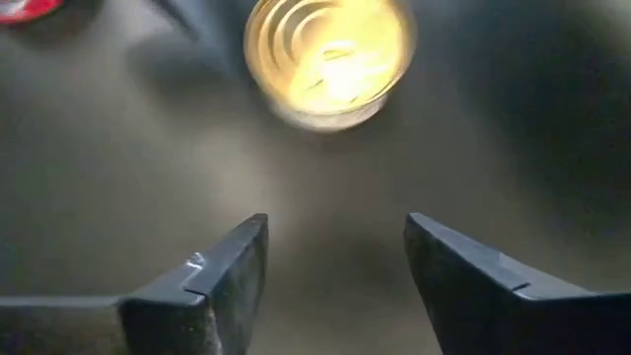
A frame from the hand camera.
The surface at (520,126) and the can seen at (329,54) are thirteen centimetres apart.
Given the surface at (367,175) and the can seen at (329,54), the farther one from the lens is the surface at (367,175).
Comparing how far the surface at (251,270) and the surface at (496,40) are from the camera, the farther is the surface at (496,40).
The photo places the surface at (509,47) at a depth of twenty-one centimetres.
